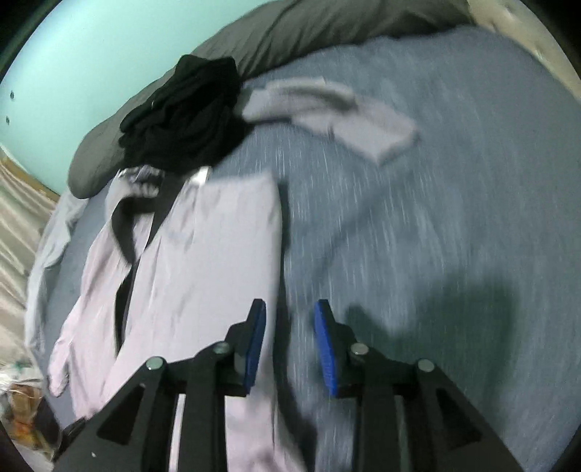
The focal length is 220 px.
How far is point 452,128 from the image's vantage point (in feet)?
0.531

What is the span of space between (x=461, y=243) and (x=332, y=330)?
0.112 metres

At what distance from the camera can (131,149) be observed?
287mm

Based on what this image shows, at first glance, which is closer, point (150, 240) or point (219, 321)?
point (219, 321)

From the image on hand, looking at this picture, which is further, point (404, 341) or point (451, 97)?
point (451, 97)

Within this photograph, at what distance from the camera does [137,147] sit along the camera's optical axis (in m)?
0.279

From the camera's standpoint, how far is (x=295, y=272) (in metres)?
0.170

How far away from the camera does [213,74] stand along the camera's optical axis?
0.854ft

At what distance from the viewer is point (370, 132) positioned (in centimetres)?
19.4

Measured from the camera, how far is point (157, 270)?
0.226 metres

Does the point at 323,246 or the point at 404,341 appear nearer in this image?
the point at 404,341

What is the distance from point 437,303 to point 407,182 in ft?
0.327

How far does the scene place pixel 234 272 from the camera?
162mm

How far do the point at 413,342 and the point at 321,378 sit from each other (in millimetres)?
63

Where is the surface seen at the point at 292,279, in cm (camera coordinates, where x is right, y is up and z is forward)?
(0.2, -2.1, 16.9)

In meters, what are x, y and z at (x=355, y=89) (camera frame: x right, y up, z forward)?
(0.096, 0.240, 0.260)

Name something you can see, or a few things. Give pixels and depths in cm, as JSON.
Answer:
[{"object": "grey garment", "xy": [326, 108], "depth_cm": 21.9}]

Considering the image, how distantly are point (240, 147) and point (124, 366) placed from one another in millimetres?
319
